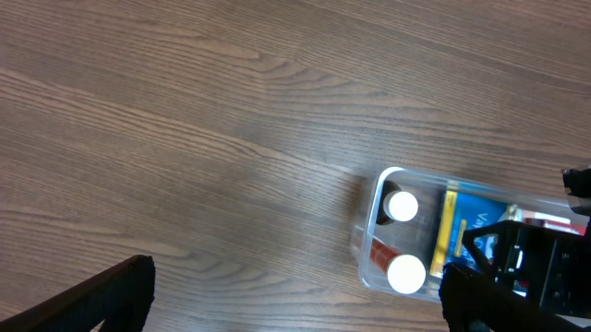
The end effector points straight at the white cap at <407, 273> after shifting 99 mm right and 130 mm down.
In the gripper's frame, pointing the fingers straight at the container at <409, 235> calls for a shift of 155 mm right and 193 mm down.
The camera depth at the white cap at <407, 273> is 266 mm.
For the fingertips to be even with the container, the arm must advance 257 mm.
